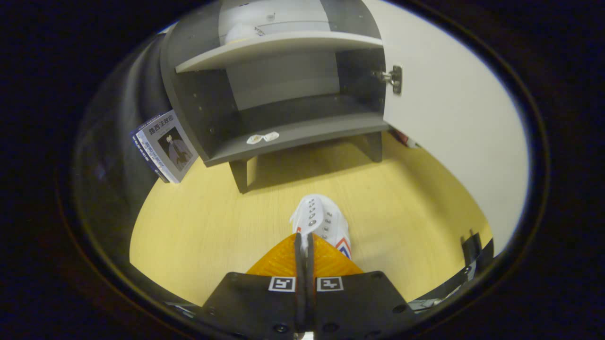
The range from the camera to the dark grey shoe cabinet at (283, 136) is 24.7 centimetres.
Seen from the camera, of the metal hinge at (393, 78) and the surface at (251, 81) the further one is the surface at (251, 81).
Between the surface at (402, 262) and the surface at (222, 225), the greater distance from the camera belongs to the surface at (222, 225).
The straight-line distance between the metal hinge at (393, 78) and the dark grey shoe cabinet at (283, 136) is 22.7 centimetres.
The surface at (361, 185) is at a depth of 31.0 centimetres.
